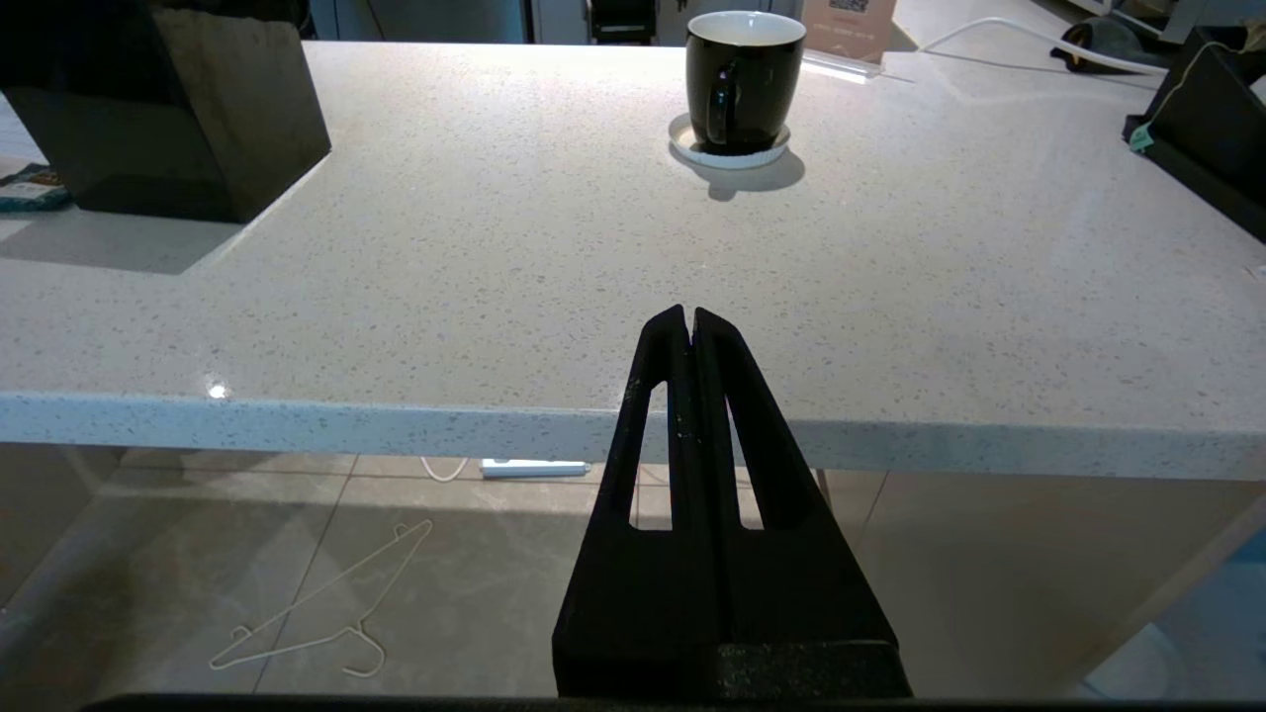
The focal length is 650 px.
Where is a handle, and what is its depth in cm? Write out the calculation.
Position in the image: (723, 97)
Opposite edges: (717, 143), (726, 65)
Span in pixels = sqrt((726 - 717)**2 + (143 - 65)**2) = 79 px
Real span ~ 5.7 cm
Depth = focal length * real span / span in pixels = 650 * 5.7 / 79 = 46.9 cm
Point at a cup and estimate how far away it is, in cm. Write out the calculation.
Position in the image: (745, 45)
Opposite edges: (687, 83), (795, 83)
Span in pixels = 795 - 687 = 108 px
Real span ~ 8.3 cm
Depth = focal length * real span / span in pixels = 650 * 8.3 / 108 = 50.0 cm
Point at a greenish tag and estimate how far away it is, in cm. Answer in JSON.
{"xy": [1140, 139], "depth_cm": 54.9}
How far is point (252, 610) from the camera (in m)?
1.13
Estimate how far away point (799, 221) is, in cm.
46.7
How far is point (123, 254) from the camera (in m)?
0.43
